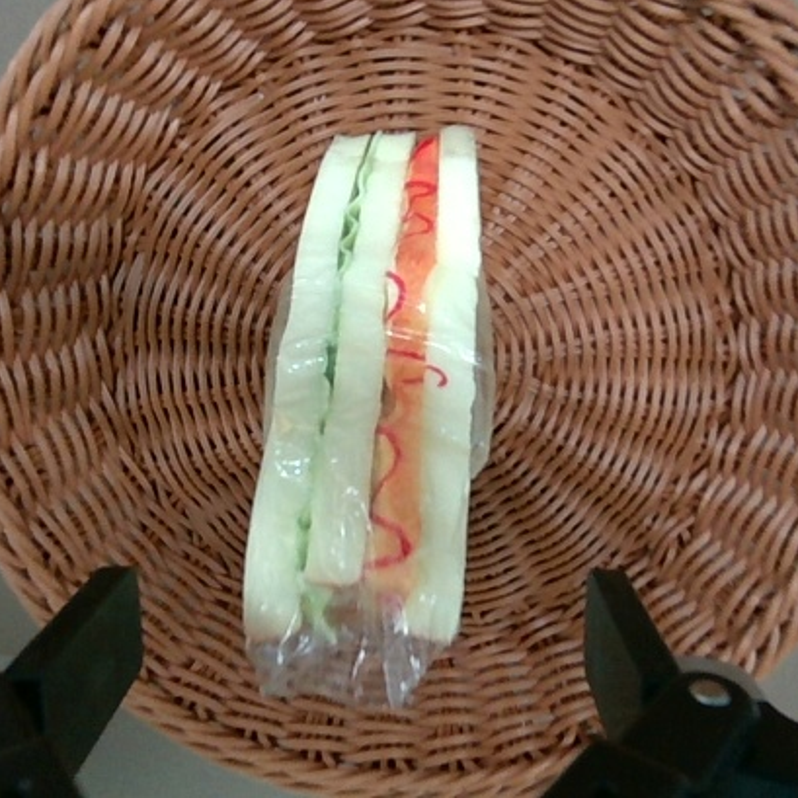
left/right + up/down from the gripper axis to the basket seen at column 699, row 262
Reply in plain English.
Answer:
Move the gripper 4.2 inches right and 2.4 inches up.
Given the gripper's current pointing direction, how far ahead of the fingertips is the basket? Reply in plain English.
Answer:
It's 4.2 inches.
